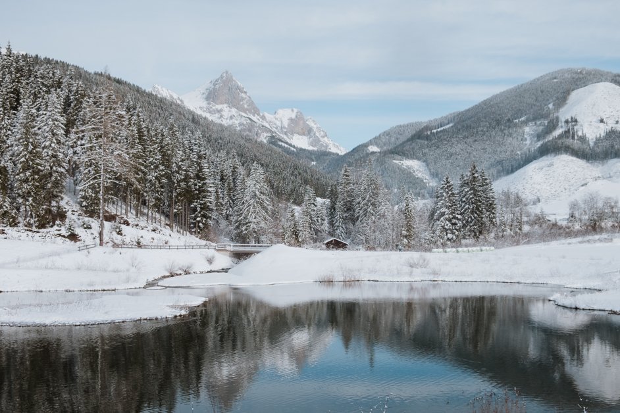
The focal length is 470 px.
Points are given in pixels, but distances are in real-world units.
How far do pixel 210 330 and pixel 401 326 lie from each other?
12.7 meters

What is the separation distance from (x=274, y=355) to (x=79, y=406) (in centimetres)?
1007

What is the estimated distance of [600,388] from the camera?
64.1 feet

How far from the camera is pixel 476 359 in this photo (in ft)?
79.9

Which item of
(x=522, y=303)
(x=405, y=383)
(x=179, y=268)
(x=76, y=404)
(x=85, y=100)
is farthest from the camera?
(x=85, y=100)

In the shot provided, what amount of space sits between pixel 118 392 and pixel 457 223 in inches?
2730

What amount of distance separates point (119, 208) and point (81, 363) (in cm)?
5949

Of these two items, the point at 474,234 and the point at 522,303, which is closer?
the point at 522,303

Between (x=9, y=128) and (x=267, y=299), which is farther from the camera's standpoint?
(x=9, y=128)

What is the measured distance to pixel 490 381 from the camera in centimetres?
2073

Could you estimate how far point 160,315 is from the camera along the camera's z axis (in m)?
32.4

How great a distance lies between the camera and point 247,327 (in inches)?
1219

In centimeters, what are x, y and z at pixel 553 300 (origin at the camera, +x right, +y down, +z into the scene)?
(2086, 802, 4006)

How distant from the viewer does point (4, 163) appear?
185 ft

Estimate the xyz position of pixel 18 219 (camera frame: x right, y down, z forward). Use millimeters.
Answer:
(-35293, 1552, 56625)

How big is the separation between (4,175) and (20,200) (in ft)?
10.8

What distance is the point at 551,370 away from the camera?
22.0 metres

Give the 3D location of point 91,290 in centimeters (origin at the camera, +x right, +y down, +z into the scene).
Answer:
(-1981, 762, 4253)

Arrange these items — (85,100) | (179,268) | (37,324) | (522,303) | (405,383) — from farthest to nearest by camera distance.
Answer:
(85,100) > (179,268) > (522,303) > (37,324) > (405,383)

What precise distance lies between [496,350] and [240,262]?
131 ft

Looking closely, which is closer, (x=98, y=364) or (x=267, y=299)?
(x=98, y=364)

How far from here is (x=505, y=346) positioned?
26.8m

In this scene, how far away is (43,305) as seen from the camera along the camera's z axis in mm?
33438
